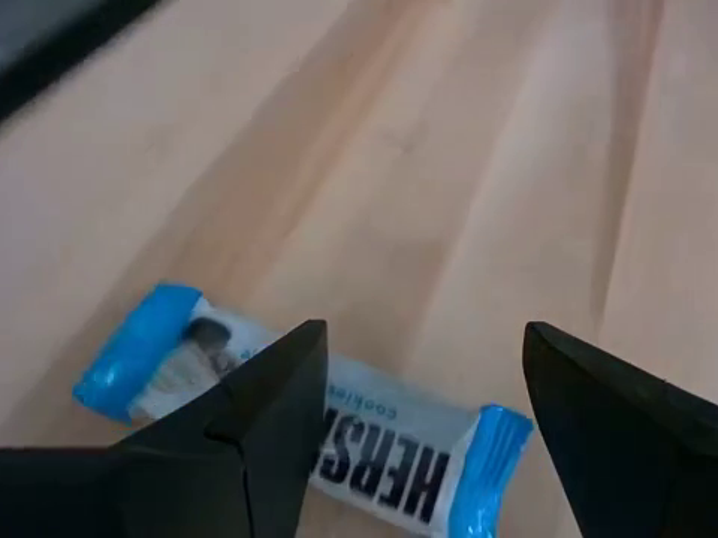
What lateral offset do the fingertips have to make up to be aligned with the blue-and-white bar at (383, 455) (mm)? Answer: For the blue-and-white bar at (383, 455): 12 mm to the left.
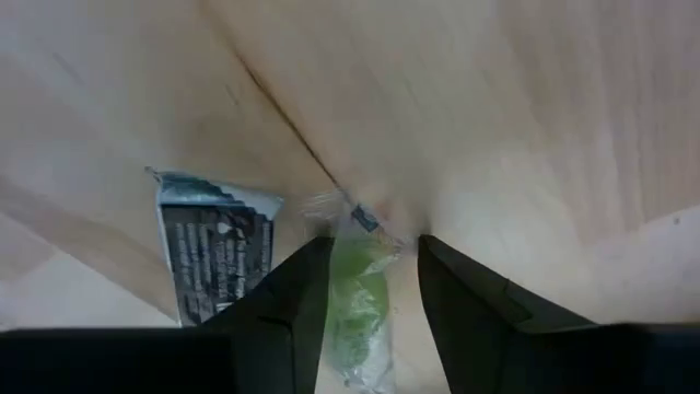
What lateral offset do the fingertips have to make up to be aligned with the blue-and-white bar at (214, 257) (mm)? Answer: For the blue-and-white bar at (214, 257): 48 mm to the left.
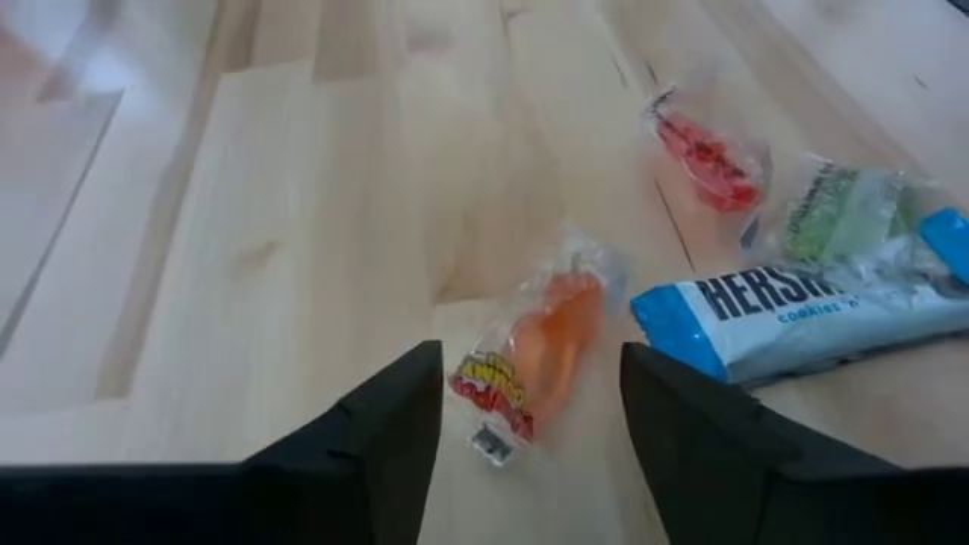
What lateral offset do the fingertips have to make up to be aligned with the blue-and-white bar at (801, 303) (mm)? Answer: For the blue-and-white bar at (801, 303): 69 mm to the right.
